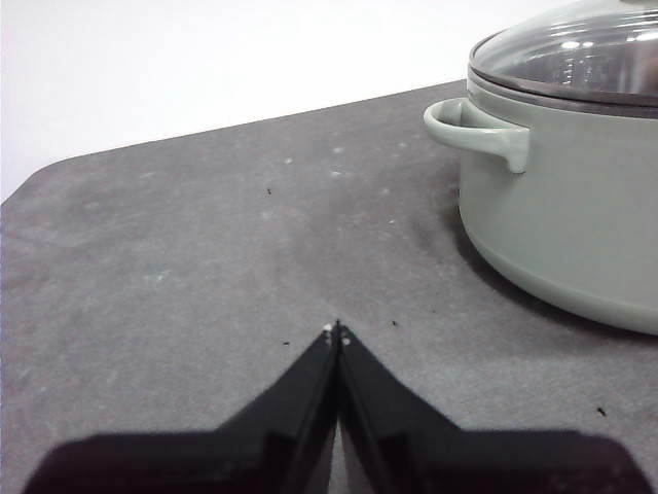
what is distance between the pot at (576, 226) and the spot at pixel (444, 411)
approx 11.7 centimeters
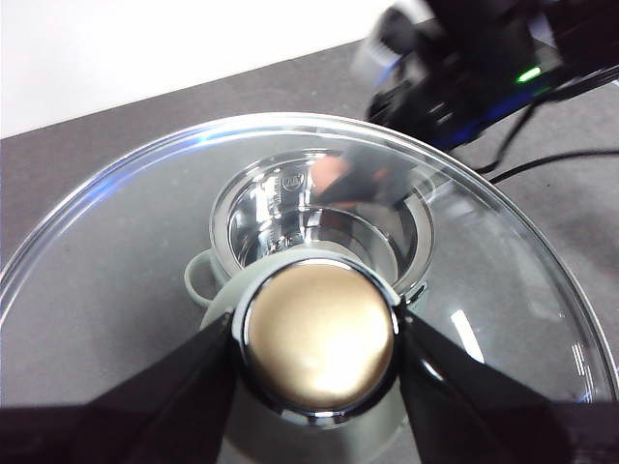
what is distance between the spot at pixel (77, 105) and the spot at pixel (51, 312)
approx 39.2 centimeters
